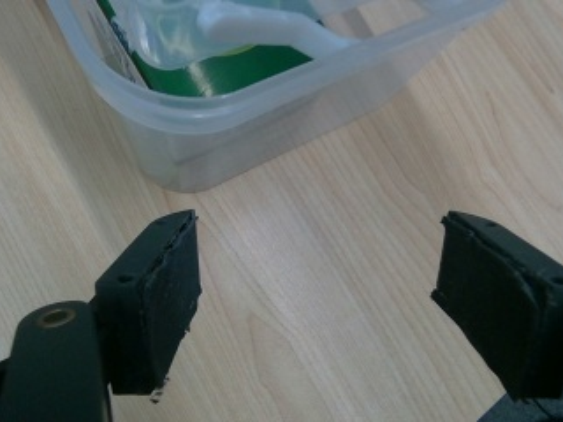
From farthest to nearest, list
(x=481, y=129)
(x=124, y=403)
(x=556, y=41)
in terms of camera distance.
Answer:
(x=556, y=41), (x=481, y=129), (x=124, y=403)

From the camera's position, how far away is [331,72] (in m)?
0.13

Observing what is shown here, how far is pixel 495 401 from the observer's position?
0.716 feet

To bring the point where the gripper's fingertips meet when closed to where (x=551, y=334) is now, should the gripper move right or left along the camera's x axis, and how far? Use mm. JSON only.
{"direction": "right", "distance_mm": 38}

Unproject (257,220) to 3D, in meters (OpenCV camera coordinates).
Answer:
(-0.013, 0.005, 0.210)

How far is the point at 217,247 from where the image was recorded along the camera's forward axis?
20.1cm

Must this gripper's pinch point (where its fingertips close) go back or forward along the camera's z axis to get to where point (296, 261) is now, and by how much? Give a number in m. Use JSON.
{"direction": "forward", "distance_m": 0.098}

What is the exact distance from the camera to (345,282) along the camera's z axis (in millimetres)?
214

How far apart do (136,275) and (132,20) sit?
98mm

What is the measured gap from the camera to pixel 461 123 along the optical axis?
0.857 feet

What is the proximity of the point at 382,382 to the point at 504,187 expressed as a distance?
0.508ft

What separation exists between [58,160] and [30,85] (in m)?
0.04

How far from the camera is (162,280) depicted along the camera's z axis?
7.6 centimetres

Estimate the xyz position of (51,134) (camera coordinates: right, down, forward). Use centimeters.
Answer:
(-11.6, -3.9, 19.3)

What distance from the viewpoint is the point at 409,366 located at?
211 millimetres

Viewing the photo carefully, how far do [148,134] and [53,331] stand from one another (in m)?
0.10

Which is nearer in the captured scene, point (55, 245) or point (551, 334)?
point (551, 334)

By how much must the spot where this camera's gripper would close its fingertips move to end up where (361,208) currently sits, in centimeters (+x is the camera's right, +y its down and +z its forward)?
(3.8, -1.0, 11.5)

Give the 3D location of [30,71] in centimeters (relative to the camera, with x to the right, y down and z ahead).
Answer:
(-13.0, -7.3, 19.8)

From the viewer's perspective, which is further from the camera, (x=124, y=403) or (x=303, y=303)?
(x=303, y=303)

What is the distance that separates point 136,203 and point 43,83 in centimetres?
8.0

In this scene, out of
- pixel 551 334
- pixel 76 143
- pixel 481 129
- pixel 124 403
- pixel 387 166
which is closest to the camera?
pixel 551 334

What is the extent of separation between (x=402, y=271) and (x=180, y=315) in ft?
0.55

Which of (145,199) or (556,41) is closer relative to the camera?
(145,199)

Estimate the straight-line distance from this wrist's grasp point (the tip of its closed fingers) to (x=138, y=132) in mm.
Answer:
85

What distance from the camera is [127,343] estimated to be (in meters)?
0.07

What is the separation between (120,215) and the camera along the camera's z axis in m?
0.19
